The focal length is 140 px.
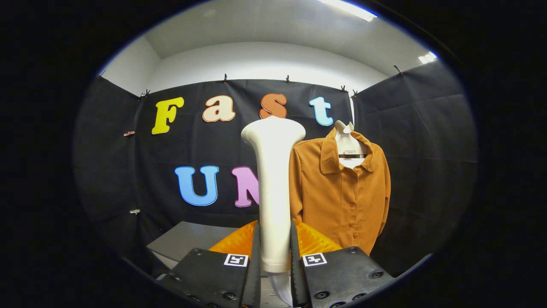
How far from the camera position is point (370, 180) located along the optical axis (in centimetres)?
43.6

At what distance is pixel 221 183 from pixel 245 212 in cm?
28.9

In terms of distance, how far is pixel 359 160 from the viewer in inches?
17.39

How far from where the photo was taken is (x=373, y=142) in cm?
94.5

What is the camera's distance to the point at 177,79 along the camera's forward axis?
2.719 feet

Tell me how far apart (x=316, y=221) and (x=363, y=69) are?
2.073 m

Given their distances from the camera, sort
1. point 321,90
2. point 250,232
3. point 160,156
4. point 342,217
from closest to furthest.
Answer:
1. point 250,232
2. point 342,217
3. point 160,156
4. point 321,90

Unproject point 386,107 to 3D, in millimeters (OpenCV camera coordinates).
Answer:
(868, -477, 779)

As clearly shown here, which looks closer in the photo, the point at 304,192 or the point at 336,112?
the point at 304,192

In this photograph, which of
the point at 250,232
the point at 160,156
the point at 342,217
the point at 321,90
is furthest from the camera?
the point at 321,90

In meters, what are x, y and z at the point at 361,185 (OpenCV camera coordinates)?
(0.306, 0.107, 0.433)

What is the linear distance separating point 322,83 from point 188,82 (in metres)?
1.236

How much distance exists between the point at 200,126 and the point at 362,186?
102.8 centimetres

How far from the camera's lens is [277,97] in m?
1.004

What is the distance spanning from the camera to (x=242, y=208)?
0.904m

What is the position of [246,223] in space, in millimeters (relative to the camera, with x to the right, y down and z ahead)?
(-216, 528, 900)

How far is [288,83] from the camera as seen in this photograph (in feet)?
3.383

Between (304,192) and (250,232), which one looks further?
(304,192)

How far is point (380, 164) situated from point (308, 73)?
117.2 cm

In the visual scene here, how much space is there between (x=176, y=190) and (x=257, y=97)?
998 mm

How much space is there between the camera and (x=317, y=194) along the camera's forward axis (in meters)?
0.419

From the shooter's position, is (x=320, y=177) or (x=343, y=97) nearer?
(x=320, y=177)

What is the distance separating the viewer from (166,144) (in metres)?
0.793
